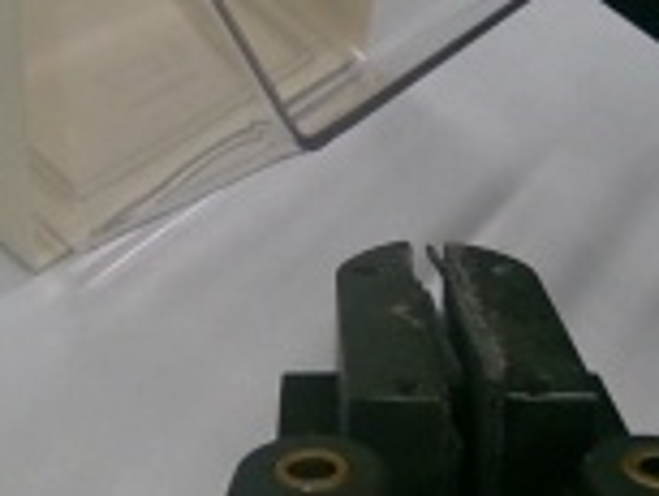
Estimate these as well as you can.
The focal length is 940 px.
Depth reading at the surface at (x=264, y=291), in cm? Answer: 22.9
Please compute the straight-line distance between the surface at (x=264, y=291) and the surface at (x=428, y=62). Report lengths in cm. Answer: 7.8
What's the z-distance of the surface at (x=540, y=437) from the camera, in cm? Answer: 7.9
